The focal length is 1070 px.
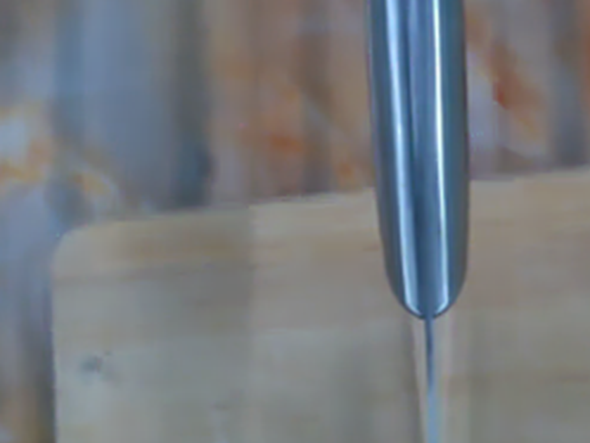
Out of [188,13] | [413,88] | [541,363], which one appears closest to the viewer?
[413,88]

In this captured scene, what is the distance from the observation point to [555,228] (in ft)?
1.01

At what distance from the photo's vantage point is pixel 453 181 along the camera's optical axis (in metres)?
0.17

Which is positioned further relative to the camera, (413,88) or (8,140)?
(8,140)

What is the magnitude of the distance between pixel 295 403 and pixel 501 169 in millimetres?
97

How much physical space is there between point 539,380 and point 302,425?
70 mm

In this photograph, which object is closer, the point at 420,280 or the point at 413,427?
the point at 420,280

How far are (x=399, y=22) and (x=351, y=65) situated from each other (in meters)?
0.18

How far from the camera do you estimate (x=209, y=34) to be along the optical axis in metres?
0.36

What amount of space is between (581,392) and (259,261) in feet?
0.34

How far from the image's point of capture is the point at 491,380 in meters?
0.30

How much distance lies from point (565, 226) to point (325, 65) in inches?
3.77

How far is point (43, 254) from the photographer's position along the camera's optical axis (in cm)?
35.5

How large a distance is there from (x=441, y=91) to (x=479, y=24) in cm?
18.6

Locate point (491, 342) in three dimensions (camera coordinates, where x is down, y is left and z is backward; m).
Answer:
(0.035, -0.057, -0.304)

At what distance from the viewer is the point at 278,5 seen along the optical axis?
1.166ft

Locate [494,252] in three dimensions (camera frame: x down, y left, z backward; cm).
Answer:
(0.9, -5.8, -30.9)

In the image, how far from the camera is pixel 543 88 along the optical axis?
0.33 meters

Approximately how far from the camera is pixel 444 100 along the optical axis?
164 millimetres

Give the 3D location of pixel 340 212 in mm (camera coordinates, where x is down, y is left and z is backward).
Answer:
(-3, -13, -321)

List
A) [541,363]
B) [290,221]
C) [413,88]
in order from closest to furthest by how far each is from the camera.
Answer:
[413,88] < [541,363] < [290,221]

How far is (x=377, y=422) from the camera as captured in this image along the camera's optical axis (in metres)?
0.31

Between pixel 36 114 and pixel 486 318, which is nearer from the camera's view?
pixel 486 318
